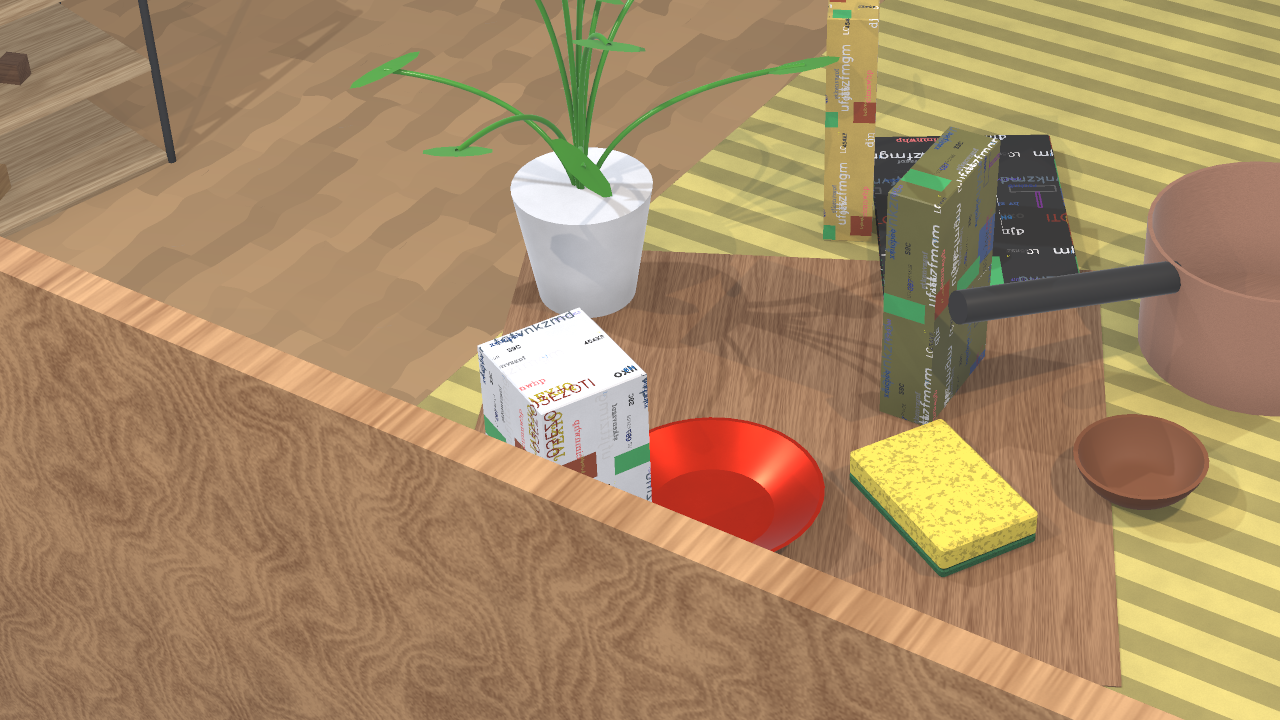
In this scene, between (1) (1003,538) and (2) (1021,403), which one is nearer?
(1) (1003,538)

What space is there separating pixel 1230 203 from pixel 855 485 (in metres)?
0.365

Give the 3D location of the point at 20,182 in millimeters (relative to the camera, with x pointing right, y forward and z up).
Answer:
(-814, 3015, 233)

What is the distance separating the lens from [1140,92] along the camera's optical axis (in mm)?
1872

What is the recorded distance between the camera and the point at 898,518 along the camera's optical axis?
144.7cm

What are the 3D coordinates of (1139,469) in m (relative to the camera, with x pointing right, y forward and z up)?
(0.324, 1.489, -0.071)

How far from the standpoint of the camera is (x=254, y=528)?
102.9 cm

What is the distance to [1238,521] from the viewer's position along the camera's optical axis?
145.3 cm

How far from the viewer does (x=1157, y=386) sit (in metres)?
1.565

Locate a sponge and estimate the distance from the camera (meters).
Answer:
(942,497), 1.443 meters

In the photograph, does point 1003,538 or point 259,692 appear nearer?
point 259,692

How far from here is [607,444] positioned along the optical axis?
128.1cm

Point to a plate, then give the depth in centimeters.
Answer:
(736, 478), 149.5 centimeters

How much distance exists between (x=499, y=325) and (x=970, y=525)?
1.380m

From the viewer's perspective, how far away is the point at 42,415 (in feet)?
3.549

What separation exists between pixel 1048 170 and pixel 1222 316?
29.0cm

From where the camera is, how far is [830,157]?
65.84 inches

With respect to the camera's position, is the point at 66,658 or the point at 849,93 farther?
the point at 849,93

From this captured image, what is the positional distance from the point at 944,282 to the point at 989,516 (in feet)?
0.514
